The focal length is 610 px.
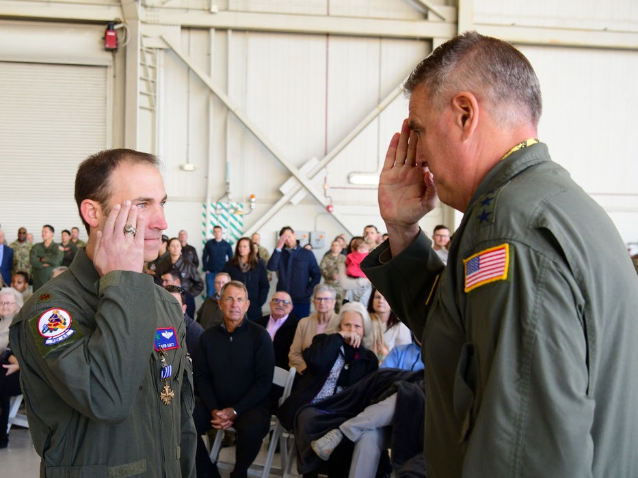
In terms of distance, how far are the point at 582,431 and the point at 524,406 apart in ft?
0.28

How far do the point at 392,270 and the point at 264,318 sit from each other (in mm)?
4585

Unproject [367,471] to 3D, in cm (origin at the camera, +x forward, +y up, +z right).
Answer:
(393, -150, 31)

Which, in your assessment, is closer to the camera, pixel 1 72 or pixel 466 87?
pixel 466 87

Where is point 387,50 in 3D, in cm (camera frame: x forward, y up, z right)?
(1153, 359, 130)

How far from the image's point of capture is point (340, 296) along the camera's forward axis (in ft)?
30.9

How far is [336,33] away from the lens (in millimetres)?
11382

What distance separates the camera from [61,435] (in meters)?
1.56

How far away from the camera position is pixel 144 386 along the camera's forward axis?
171cm

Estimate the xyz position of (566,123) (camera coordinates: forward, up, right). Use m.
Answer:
(11.75, 2.23, 4.79)

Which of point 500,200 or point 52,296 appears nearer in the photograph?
point 500,200

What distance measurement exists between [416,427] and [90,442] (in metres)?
2.70

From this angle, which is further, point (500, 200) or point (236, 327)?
point (236, 327)

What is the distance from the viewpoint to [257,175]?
1146cm

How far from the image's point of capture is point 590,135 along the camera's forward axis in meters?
11.8

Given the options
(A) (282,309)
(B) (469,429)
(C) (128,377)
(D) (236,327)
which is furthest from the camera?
(A) (282,309)

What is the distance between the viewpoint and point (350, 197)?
11522mm

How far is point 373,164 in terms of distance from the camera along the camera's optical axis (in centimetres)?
1161

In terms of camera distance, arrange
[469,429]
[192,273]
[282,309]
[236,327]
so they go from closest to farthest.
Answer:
1. [469,429]
2. [236,327]
3. [282,309]
4. [192,273]

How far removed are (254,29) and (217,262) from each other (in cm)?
436

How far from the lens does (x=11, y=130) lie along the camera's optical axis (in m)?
11.2

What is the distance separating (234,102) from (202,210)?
6.87 feet

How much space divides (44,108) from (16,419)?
7.32m
